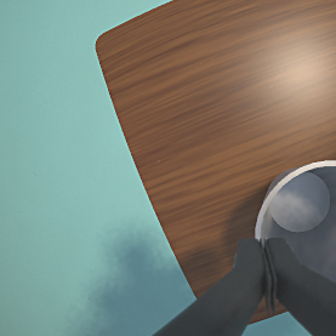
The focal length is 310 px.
The cup @ (330, 218) — depth, in cm? Round it. Reply in plain English.
The cup @ (330, 218) sits about 23 cm away.

Give me the difference in range between the spot at pixel (7, 23) and the spot at pixel (319, 45), the first being farther. Use cm. Round it. Reply in plain English.
8 cm behind.

how far is the spot at pixel (319, 45) from the cup @ (330, 218) in real life
Use cm. Round it. Reply in plain English.
Around 16 cm, point to point.

Let me know how far beyond the spot at pixel (295, 23) the spot at pixel (33, 90) sits along the viewing direction. Use cm. Round it. Reply in plain English.
The spot at pixel (33, 90) is farther by 7 cm.

